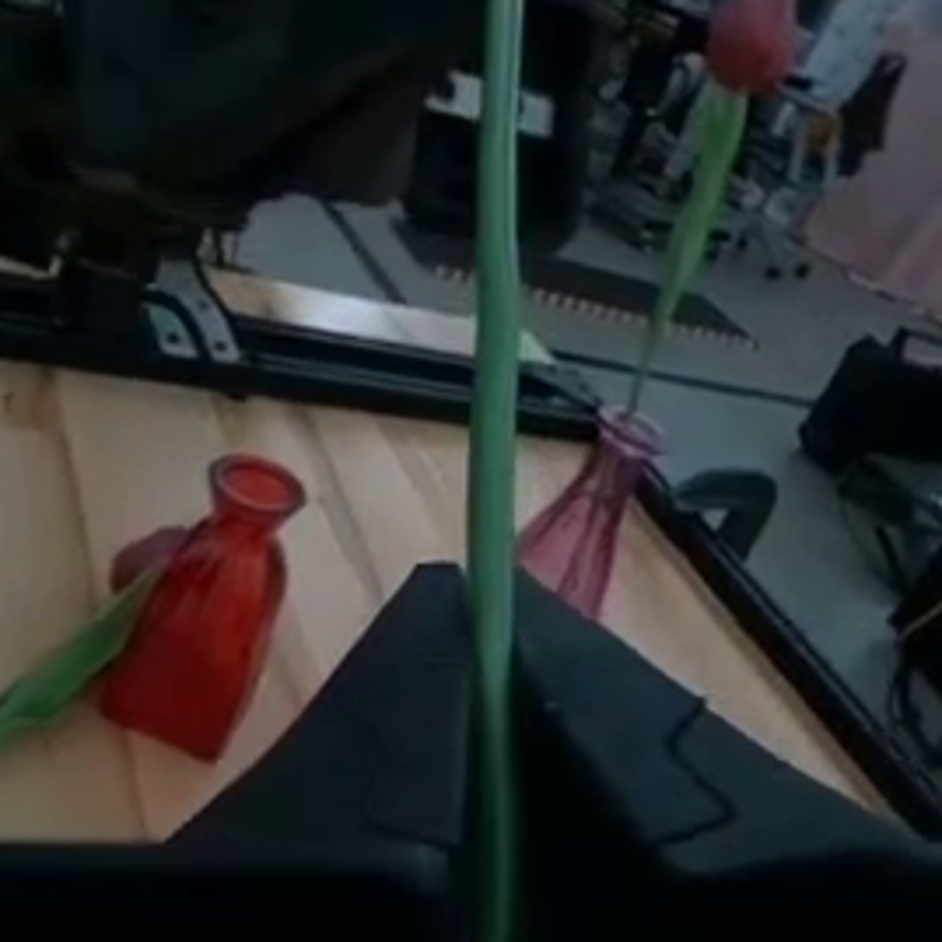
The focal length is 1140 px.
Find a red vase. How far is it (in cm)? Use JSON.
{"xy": [190, 667], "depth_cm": 42.5}
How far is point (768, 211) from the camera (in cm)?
510.4
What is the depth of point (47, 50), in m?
0.198
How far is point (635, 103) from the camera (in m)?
4.977
